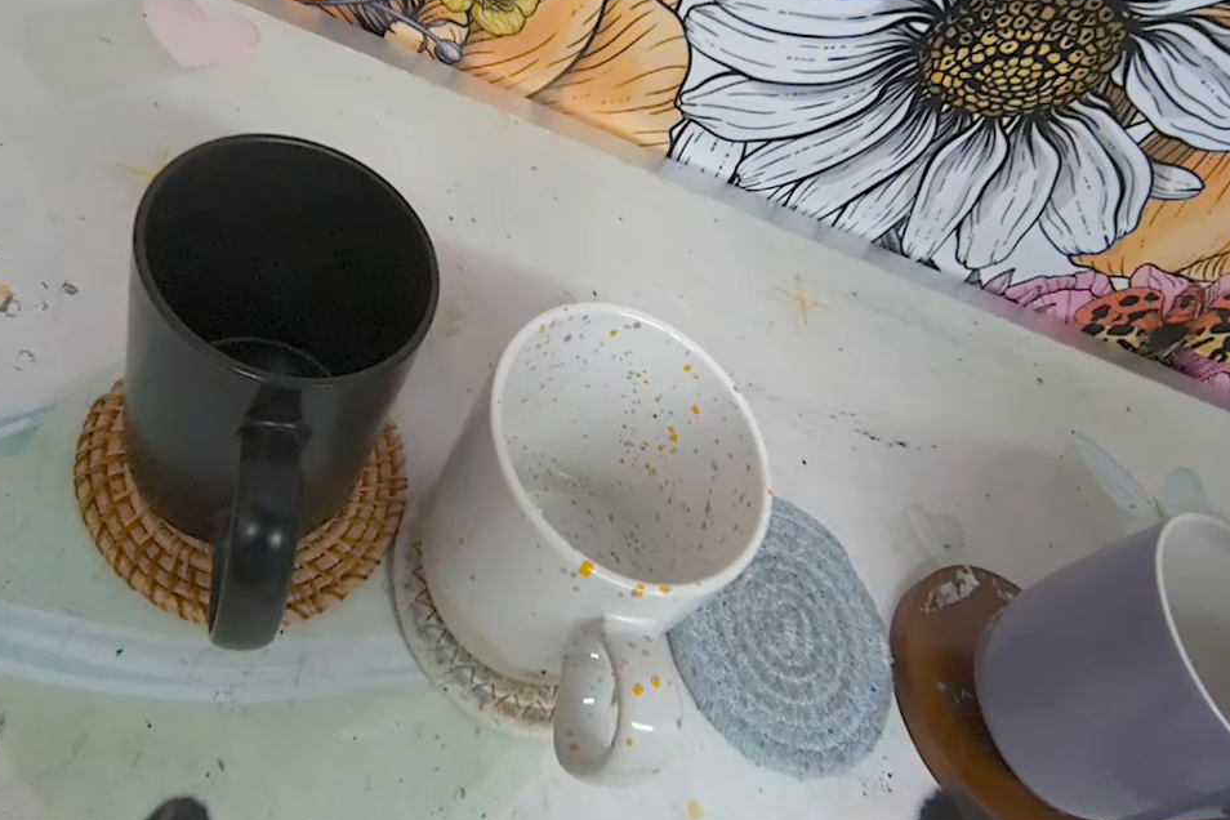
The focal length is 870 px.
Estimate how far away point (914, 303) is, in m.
0.529
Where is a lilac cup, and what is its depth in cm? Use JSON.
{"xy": [1163, 681], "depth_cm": 28.4}
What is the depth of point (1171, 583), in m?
0.334
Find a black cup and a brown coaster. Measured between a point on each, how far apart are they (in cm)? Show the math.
Black cup: pixel (286, 262), depth ≈ 28.2 cm
Brown coaster: pixel (166, 562), depth ≈ 27.3 cm
Gap in the image plane ≈ 9.5 cm
Depth gap = 28.2 - 27.3 = 0.9 cm
Total distance = √(gap in the image plane² + depth gap²) = √(9.5² + 0.9²) = 9.5 cm
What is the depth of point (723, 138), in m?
0.528
